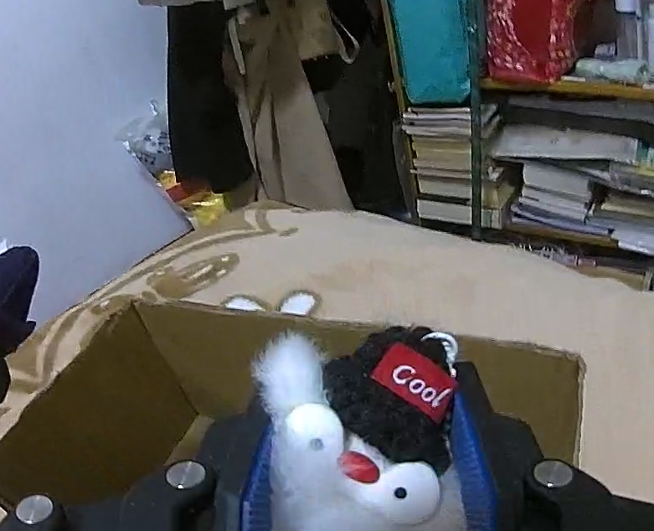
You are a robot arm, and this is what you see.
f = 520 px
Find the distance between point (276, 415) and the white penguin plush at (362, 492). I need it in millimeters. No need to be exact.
~25 mm
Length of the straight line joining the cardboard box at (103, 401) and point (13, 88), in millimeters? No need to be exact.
~1064 mm
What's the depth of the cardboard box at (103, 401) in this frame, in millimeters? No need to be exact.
~267 mm
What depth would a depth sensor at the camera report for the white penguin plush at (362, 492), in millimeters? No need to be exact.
~96 mm
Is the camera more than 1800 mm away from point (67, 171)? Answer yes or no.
no
